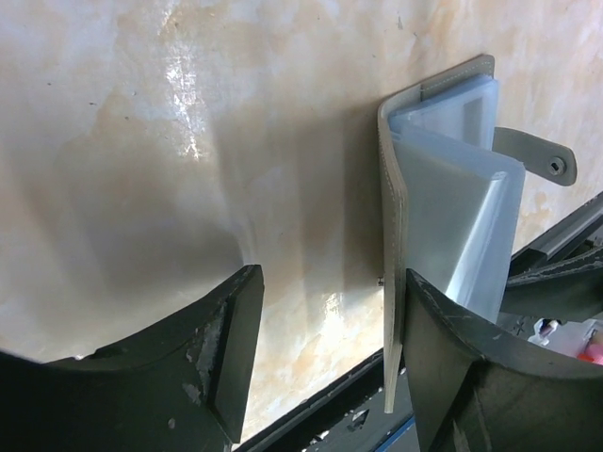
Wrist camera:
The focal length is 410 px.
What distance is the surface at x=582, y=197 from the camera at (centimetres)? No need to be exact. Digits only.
41

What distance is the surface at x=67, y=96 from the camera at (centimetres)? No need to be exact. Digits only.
10

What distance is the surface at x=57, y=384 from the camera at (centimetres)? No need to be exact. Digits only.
5

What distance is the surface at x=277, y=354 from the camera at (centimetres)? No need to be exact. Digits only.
19

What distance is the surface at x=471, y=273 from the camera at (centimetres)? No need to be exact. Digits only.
14

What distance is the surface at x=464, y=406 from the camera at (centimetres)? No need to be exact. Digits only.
7

